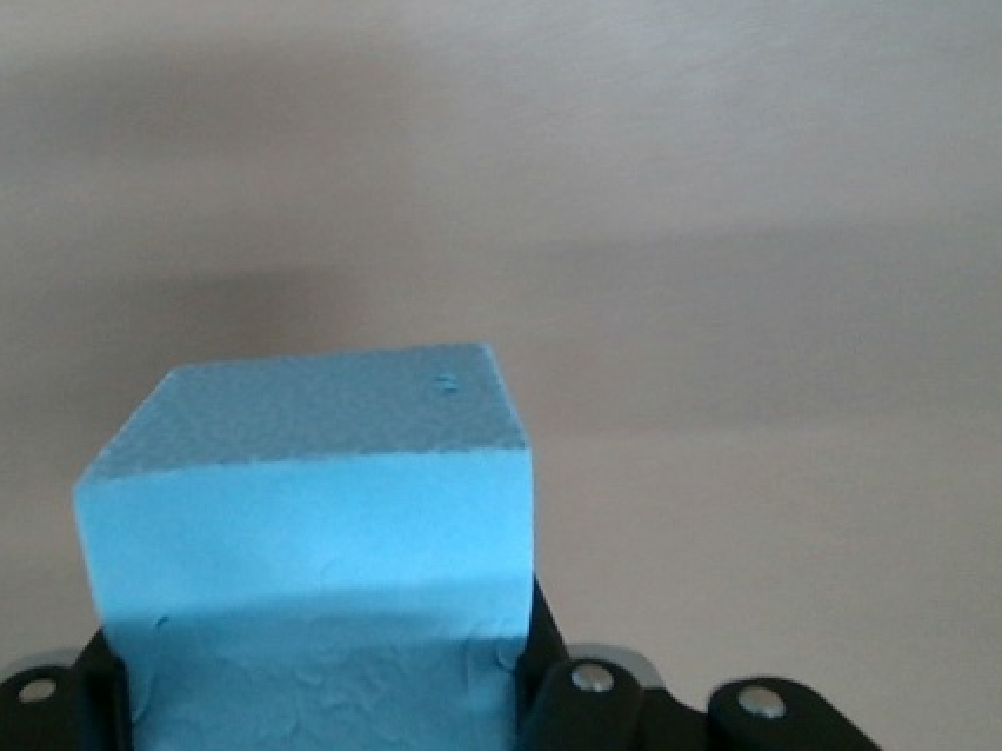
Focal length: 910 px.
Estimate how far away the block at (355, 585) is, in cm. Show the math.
Actual size ≈ 5.8 cm
Edge pixels: (92, 585), (530, 585)
Apparent size = 530 - 92 = 438 px
Distance = focal length · actual size / apparent size = 910 · 5.8 / 438 = 12.1 cm
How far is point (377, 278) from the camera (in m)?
0.281
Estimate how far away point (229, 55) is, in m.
0.267
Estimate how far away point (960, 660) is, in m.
0.308
